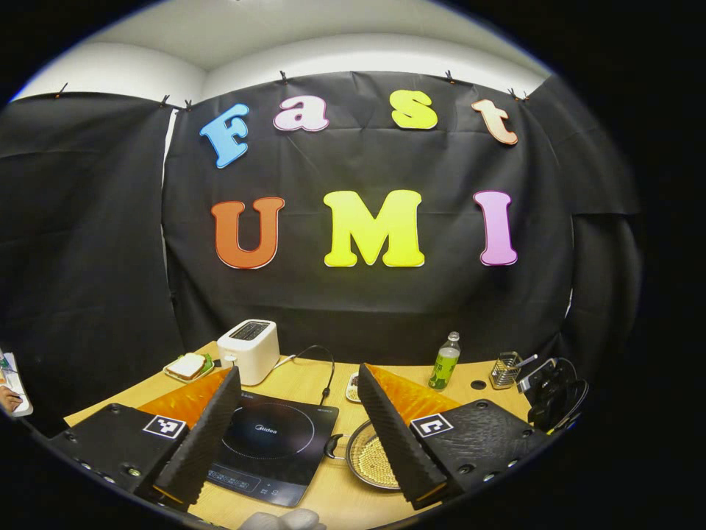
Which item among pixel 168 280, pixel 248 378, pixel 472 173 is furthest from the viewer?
pixel 168 280

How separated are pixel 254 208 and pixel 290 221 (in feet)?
0.513

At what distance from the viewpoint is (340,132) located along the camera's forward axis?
73.1 centimetres

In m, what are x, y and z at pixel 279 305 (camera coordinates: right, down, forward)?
(-0.259, 0.165, 0.801)

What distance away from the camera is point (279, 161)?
29.78 inches

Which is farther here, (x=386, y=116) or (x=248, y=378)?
(x=386, y=116)

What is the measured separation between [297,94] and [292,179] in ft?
1.516

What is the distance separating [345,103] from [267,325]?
3.149ft

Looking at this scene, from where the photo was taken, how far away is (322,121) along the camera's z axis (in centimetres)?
72.7

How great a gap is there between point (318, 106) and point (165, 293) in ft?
3.610

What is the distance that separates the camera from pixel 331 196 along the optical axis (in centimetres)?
76.3

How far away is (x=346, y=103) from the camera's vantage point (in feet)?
2.339

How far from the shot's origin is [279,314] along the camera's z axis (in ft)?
2.627

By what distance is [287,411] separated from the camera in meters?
0.412

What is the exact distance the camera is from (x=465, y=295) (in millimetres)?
754

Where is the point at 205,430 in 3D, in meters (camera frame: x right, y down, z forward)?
(-0.056, 0.080, 0.060)

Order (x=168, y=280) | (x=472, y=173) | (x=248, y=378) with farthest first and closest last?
(x=168, y=280) → (x=472, y=173) → (x=248, y=378)

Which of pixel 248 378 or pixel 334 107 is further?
pixel 334 107

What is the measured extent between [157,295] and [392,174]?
1077 millimetres

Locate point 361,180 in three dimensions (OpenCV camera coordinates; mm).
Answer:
(39, -322, 753)

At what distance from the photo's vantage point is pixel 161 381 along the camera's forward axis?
0.433m

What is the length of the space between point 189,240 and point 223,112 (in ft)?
2.309
